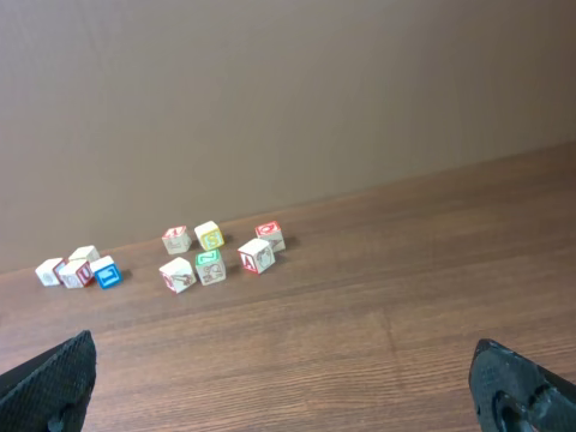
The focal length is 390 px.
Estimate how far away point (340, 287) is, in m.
0.42
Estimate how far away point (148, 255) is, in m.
0.60
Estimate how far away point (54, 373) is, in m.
0.08
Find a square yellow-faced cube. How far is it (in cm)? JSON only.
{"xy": [208, 232], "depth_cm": 55.1}
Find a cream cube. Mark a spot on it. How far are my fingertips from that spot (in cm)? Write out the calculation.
Where the fingertips would meet: pixel (282, 358), depth ≈ 9.5 cm
Cream cube: pixel (175, 270), depth ≈ 47.5 cm
Ahead = object depth - fingertip depth = 47.5 - 9.5 = 38.0 cm
Right of the fingertips ≈ -13.1 cm
Down from the fingertips ≈ 3.3 cm
Straight-line distance = sqrt(ahead^2 + right^2 + down^2) = sqrt(38.0^2 + (-13.1)^2 + 3.3^2) = 40.3 cm
